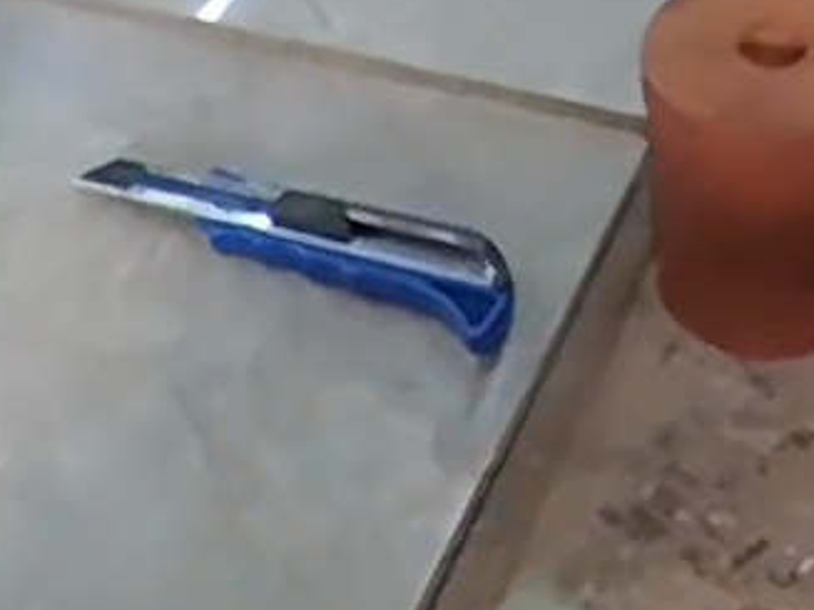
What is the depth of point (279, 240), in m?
0.554
